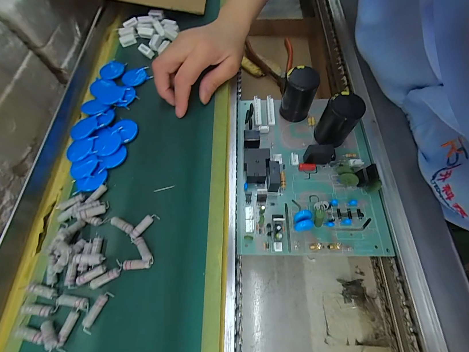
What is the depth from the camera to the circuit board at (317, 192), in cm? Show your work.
Edges: (315, 98), (315, 253)
Physical size across the view ≈ 15.3 cm
Size in the image = 253 - 98 = 155 px
Focal length ≈ 220 px
Distance = focal length · physical size / size in the image = 220 · 15.3 / 155 = 21.7 cm
